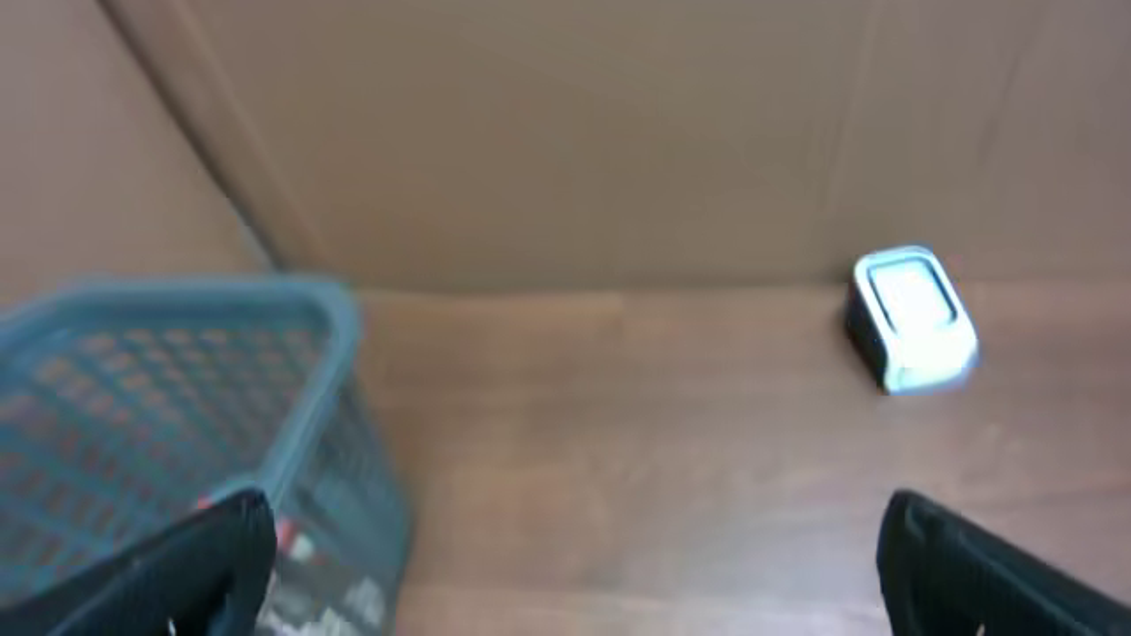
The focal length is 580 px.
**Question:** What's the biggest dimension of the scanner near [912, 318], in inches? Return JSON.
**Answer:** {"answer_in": 6.4}

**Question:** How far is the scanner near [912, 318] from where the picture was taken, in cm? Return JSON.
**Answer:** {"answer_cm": 59.2}

